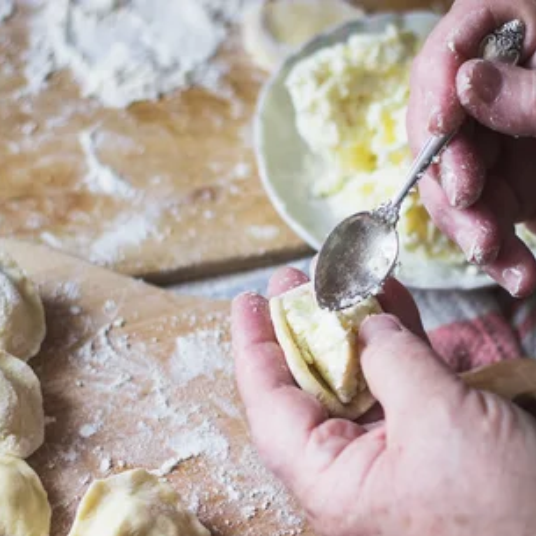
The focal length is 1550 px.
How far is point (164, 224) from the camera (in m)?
0.66
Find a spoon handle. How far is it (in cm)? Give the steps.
Location: (438, 143)
Edge pixels: (383, 220), (521, 21)
Span in the image = sqrt((521 - 383)^2 + (220 - 21)^2) = 242 px
Real span: about 8.8 cm
Depth = focal length * real span / span in the image = 1550 * 8.8 / 242 = 56.4 cm
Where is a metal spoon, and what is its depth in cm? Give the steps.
Location: (376, 227)
Edge pixels: (324, 304), (521, 23)
Span in the image = sqrt((521 - 324)^2 + (304 - 23)^2) = 343 px
Real span: about 12.4 cm
Depth = focal length * real span / span in the image = 1550 * 12.4 / 343 = 56.0 cm
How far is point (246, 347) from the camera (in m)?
0.54
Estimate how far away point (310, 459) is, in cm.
48.8
